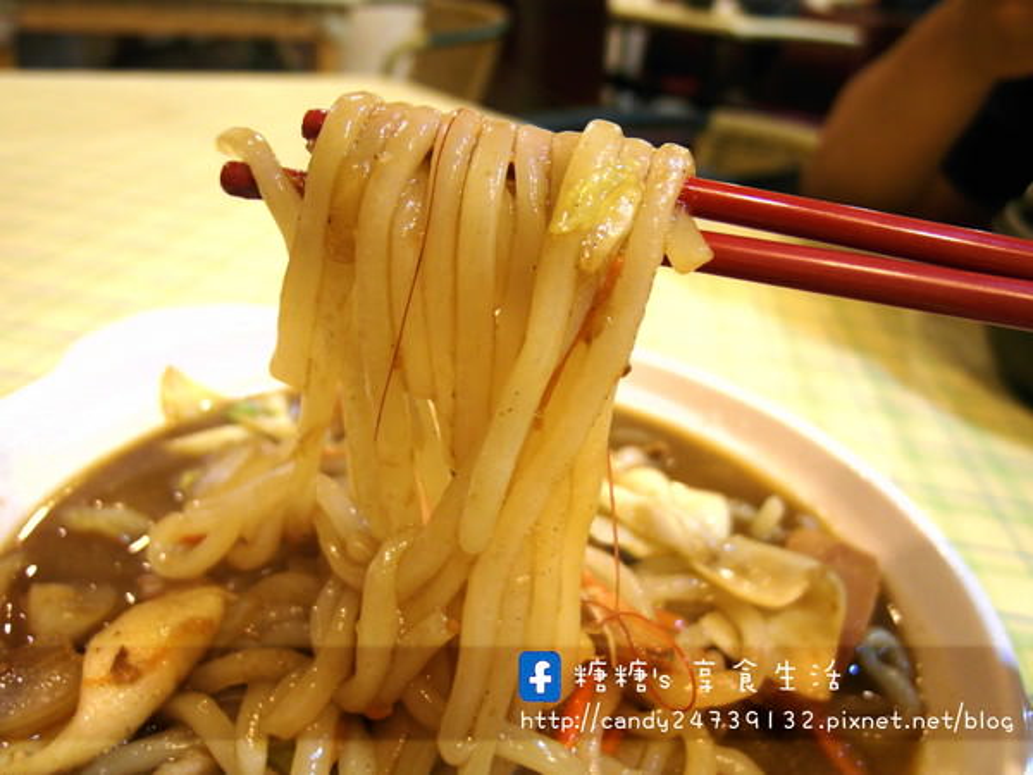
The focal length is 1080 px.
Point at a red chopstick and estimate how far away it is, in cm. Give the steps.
Location: (875, 279)
Endpoints: (713, 252), (1030, 307)
Size in the image = sqrt((1030 - 713)**2 + (307 - 252)**2) = 322 px
Real size ~ 5.8 cm
Distance = focal length * real size / size in the image = 1080 * 5.8 / 322 = 19.5 cm
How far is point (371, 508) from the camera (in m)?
0.227
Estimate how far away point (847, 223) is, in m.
0.203
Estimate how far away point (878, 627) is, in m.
0.252
